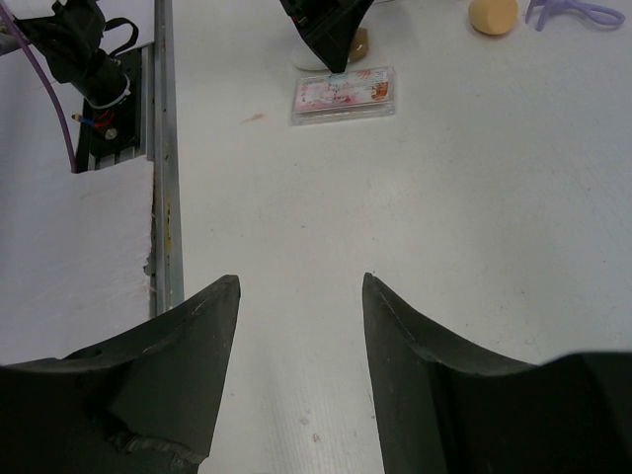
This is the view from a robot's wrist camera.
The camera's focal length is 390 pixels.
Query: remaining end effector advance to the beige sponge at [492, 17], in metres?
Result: 0.369 metres
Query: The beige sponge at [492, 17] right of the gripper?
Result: yes
